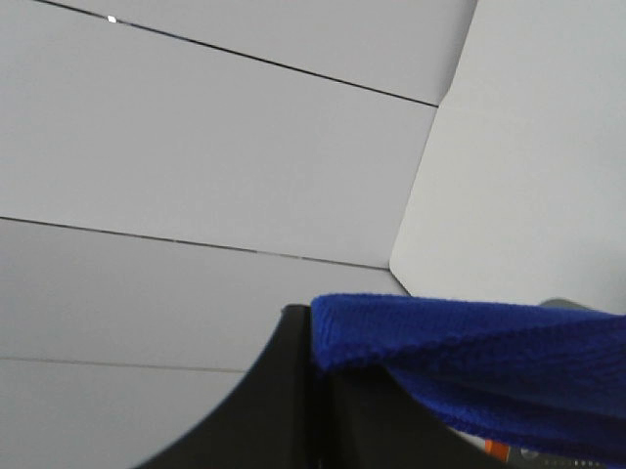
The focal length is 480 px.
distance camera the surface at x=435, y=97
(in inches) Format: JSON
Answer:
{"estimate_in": 37.6}
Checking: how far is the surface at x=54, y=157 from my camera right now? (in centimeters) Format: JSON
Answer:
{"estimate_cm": 85.2}
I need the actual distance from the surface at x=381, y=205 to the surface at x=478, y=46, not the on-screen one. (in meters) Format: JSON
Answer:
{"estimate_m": 0.362}
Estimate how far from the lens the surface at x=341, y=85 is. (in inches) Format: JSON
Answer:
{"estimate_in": 35.5}
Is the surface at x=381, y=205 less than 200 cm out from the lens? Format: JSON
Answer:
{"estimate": true}
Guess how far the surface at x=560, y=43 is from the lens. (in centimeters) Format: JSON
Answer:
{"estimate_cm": 68.9}
